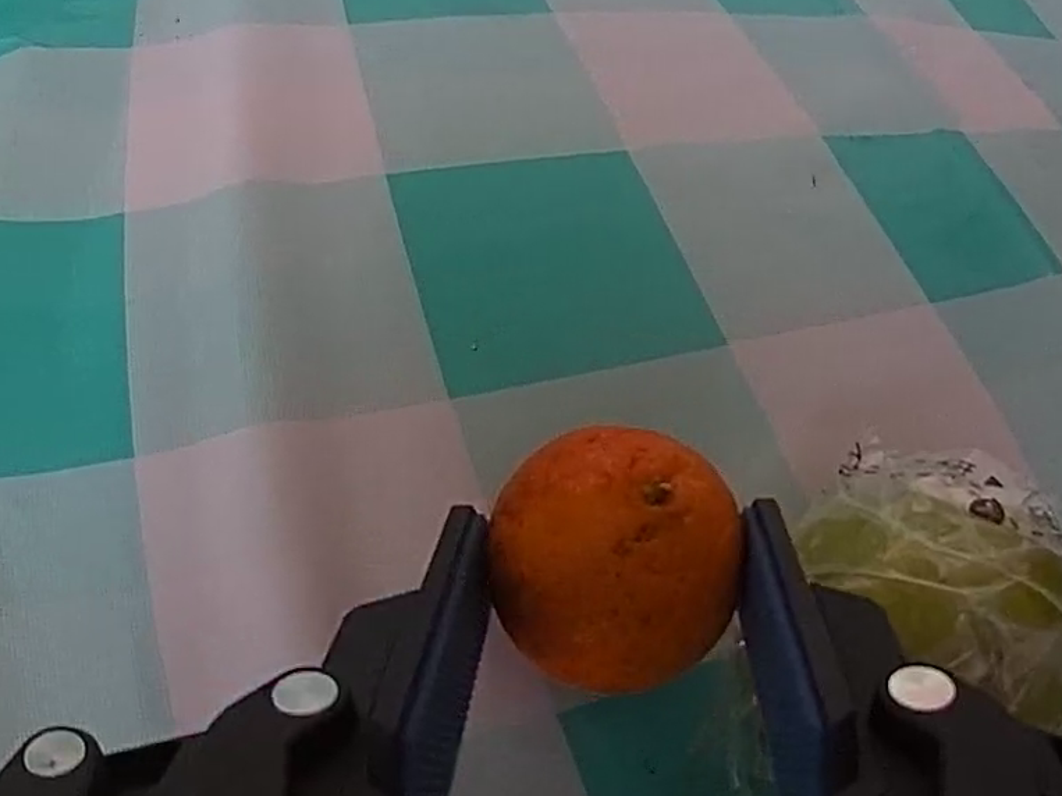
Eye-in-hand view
- Checking: how far is the small orange fruit at (x=617, y=533) from my camera right now in mm?
= 103
- Jaw opening for the small orange fruit at (x=617, y=533) in mm?
= 32
